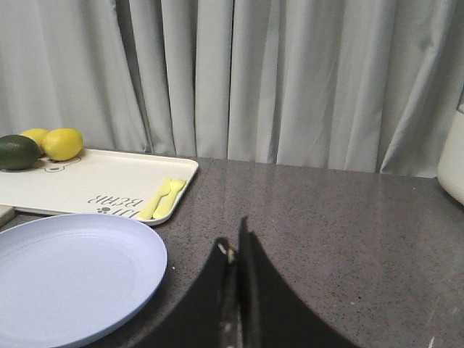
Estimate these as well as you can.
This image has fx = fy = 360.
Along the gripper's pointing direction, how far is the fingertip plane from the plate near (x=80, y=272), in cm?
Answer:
Around 25.5cm forward.
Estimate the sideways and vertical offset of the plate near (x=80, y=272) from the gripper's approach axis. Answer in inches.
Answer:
Move the gripper 7.1in left and 7.7in down.
